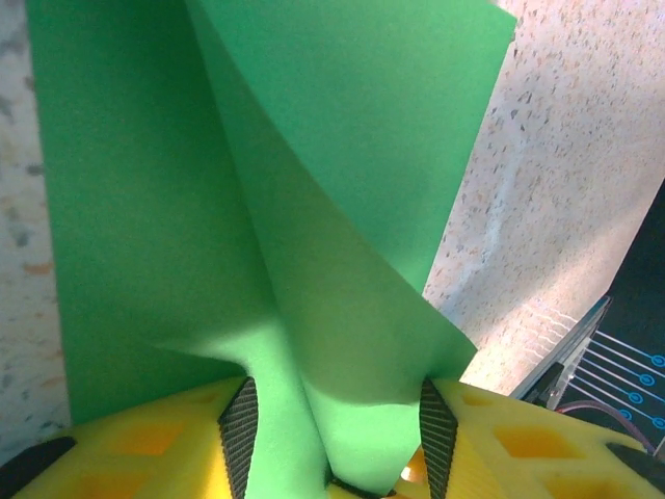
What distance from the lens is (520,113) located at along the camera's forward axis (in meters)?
0.14

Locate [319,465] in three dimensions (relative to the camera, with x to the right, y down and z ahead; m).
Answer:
(-0.004, 0.072, 0.135)

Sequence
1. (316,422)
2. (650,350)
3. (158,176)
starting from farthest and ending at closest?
(650,350) → (316,422) → (158,176)

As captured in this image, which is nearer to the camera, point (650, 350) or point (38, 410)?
point (38, 410)

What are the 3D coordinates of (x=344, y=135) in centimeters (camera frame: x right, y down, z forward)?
(0.3, -2.4, 8.5)

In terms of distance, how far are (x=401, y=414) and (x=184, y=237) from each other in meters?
0.08

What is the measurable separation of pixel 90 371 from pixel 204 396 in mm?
21

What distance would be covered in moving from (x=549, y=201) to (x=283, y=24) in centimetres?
17.6

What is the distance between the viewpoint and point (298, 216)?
7.7 centimetres

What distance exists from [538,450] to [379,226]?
0.06 metres

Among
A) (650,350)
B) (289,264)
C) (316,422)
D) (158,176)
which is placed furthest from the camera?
(650,350)

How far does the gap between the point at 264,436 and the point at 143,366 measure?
0.05 meters

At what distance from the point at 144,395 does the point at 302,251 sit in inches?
1.57

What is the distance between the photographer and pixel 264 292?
85 millimetres

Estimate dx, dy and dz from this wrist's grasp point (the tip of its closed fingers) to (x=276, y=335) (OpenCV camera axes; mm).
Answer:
(-14, -14, 0)

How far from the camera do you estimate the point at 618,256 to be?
48.5 cm

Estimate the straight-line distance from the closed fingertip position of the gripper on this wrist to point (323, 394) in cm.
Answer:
1.5

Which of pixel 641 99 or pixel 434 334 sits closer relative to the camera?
pixel 434 334

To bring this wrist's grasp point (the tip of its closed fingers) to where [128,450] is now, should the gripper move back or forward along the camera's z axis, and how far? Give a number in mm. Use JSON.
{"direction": "back", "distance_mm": 31}

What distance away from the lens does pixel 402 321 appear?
91 millimetres

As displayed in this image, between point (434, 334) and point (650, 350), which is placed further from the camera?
point (650, 350)

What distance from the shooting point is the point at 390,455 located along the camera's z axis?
12.6 cm

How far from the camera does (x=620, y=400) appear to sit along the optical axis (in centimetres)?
63.0

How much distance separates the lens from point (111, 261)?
60 millimetres

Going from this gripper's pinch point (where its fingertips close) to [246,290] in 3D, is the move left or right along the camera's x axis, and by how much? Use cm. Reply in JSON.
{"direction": "left", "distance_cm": 1.9}

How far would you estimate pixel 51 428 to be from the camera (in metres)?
0.06

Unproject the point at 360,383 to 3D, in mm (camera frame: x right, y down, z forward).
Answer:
(7, 34, 101)
